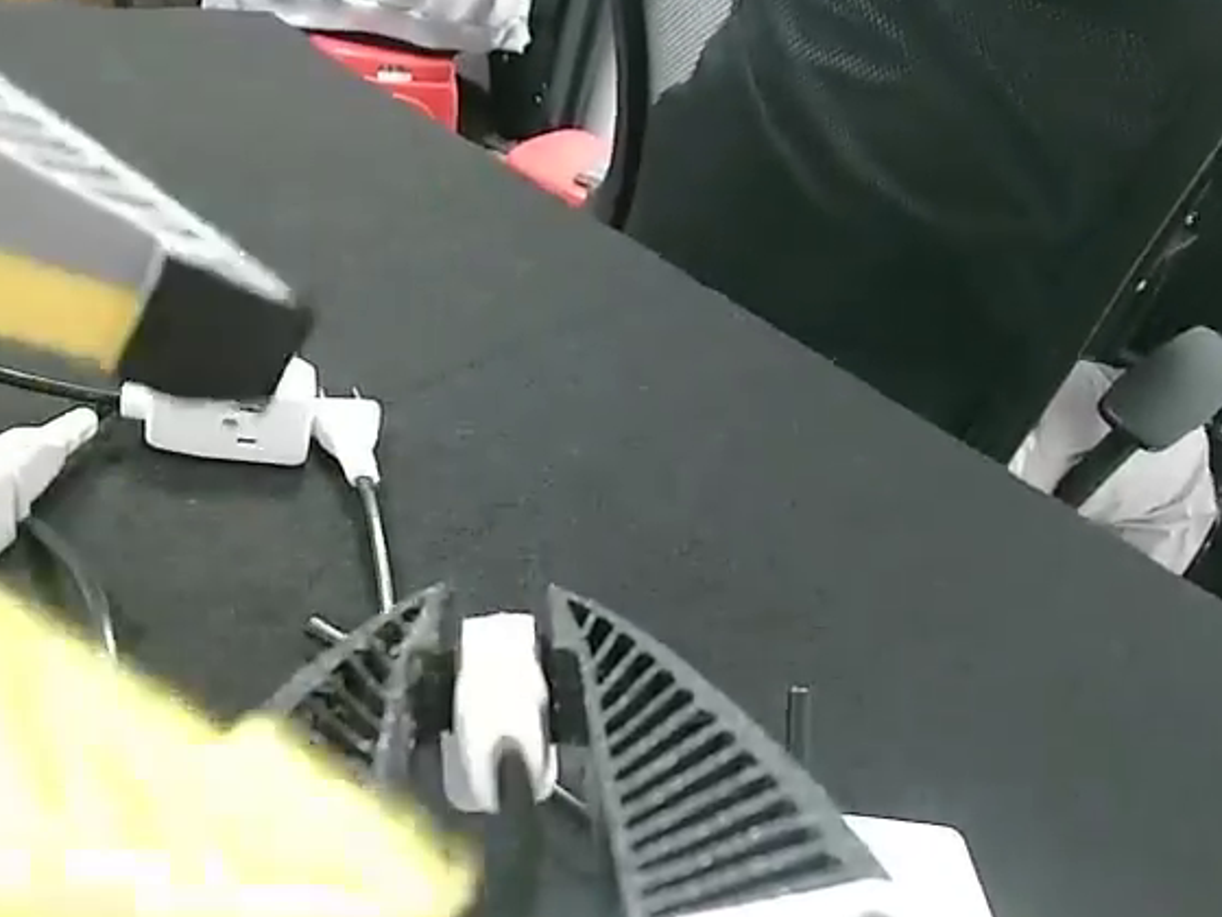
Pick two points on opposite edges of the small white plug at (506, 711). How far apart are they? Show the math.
Actual size ≈ 1.2 cm
Edges: (453, 716), (549, 708)
Apparent size = √((549 - 453)² + (716 - 708)²) = 96 px
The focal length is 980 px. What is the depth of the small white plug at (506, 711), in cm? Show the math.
Depth = focal length · actual size / apparent size = 980 · 1.2 / 96 = 12.2 cm
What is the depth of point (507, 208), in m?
0.51
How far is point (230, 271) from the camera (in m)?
0.09
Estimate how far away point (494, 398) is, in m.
0.37
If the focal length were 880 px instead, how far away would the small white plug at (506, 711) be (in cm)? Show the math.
Depth = focal length · actual size / apparent size = 880 · 1.2 / 96 = 11.0 cm
